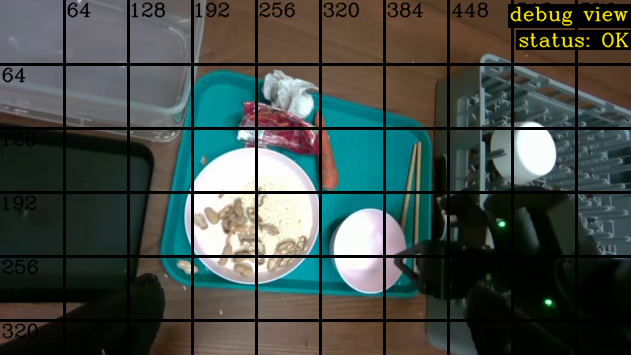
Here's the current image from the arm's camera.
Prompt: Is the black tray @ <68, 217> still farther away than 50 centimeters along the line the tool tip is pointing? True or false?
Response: False.

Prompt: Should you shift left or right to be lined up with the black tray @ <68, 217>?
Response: Left.

